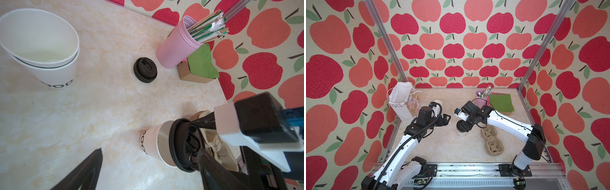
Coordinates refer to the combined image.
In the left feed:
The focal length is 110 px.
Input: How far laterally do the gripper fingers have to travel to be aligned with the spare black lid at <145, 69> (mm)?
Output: Looks like 16 millimetres left.
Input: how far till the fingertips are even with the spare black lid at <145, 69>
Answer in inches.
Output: Approximately 11.6 inches.
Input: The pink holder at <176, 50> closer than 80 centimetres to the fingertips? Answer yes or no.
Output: Yes
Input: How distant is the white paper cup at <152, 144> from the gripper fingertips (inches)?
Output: Around 5.7 inches to the white paper cup at <152, 144>.
